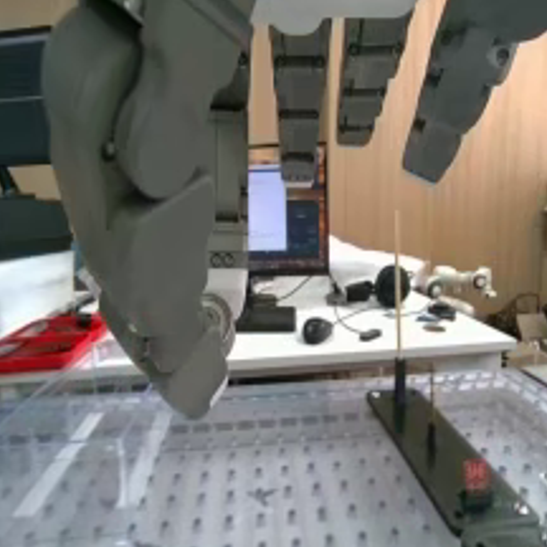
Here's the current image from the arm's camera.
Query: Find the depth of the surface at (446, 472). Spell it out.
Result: Twelve inches.
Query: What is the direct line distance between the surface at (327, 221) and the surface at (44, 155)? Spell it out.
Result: Thirty-six inches.
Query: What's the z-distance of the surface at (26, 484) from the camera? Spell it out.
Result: Twelve inches.
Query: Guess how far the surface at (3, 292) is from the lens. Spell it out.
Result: Thirty-eight inches.
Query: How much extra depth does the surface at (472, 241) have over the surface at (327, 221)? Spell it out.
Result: Sixty-eight inches.
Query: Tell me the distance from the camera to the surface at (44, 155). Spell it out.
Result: Forty-three inches.
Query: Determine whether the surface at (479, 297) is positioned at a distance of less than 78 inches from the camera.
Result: No.
